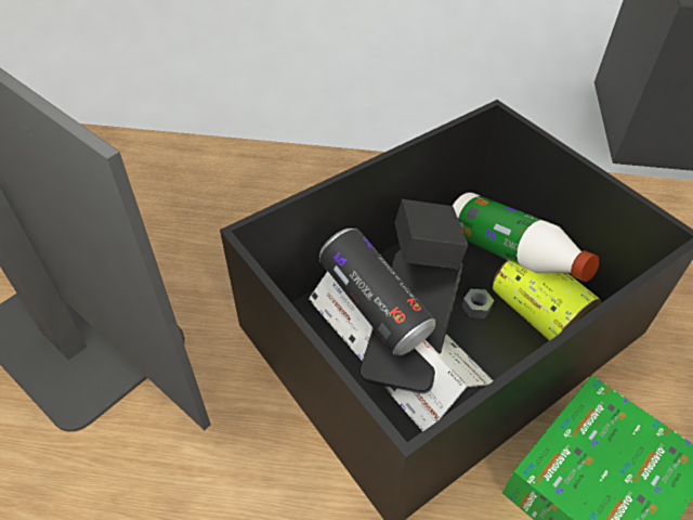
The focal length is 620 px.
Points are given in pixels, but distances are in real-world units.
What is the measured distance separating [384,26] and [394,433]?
7.560 feet

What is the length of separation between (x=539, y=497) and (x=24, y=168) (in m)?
0.524

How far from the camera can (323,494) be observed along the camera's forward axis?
0.631m

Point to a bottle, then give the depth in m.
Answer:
[522,238], 0.689 m

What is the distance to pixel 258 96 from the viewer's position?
2.190 meters

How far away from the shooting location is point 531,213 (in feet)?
2.715

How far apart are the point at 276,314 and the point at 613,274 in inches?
16.57

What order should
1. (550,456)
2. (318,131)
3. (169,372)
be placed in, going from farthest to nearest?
(318,131) > (550,456) > (169,372)

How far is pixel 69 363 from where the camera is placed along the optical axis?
2.355 feet

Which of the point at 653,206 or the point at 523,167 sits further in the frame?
the point at 523,167

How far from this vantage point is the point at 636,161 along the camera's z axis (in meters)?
1.948

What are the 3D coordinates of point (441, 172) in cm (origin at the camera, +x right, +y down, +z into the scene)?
(12.3, -11.3, 81.0)

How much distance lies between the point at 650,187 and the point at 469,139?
1.103 ft

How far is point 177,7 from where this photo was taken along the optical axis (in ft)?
8.574

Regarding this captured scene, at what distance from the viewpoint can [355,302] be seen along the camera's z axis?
2.054 ft

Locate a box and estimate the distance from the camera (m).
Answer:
(430,234), 0.649 m

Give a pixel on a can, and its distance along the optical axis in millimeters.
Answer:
[544,297], 715 millimeters

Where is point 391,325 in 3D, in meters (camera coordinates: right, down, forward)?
(0.043, 0.063, 0.598)

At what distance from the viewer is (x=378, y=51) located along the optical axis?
94.37 inches

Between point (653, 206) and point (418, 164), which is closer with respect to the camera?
point (653, 206)
